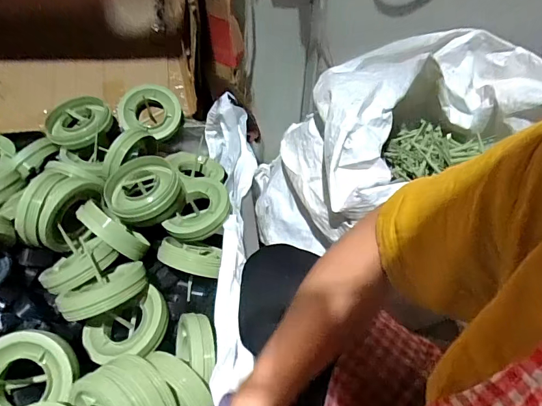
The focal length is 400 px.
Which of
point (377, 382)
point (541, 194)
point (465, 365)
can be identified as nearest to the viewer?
point (541, 194)

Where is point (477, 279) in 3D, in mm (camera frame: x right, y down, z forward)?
(134, 49, 260)

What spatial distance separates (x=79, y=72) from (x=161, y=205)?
16.89 inches

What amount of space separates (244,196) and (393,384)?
412mm

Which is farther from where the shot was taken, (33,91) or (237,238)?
(33,91)

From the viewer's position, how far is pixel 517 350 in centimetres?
20.4

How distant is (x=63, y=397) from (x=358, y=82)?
609 mm

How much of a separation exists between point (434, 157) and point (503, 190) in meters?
0.528

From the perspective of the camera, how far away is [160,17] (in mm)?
931

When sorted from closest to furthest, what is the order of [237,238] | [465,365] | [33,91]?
[465,365], [237,238], [33,91]

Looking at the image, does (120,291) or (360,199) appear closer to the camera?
(360,199)

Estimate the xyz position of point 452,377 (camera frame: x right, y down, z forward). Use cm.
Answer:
(11.2, 10.8, 25.0)

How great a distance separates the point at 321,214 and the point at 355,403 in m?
0.289

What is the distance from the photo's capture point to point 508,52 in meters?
0.754

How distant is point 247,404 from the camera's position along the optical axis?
317mm

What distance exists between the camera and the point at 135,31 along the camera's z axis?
96.6 centimetres

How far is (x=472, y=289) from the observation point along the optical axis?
10.55 inches

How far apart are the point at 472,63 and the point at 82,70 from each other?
0.834 meters

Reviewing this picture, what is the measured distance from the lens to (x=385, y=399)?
415 mm

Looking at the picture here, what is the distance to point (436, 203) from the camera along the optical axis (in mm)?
287

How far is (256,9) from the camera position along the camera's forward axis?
77.3cm

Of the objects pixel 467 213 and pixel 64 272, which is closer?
pixel 467 213

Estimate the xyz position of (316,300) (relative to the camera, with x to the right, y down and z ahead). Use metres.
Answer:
(0.039, 0.083, 0.343)
